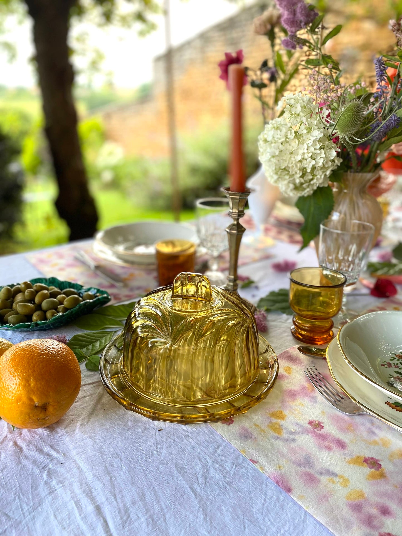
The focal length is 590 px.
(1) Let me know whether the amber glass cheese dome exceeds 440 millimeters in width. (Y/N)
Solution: N
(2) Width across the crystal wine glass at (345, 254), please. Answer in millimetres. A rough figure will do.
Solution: About 72 millimeters
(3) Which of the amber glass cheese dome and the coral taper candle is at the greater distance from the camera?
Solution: The coral taper candle
